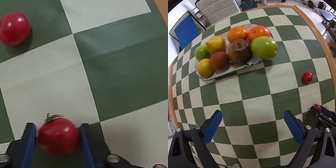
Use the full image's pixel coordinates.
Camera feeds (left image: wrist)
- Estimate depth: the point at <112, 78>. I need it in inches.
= 5.1
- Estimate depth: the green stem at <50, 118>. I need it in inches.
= 4.9
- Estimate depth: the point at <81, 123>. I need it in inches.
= 5.1
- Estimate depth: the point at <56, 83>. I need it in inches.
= 5.2
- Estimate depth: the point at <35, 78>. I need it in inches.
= 5.3
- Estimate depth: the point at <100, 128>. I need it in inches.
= 5.1
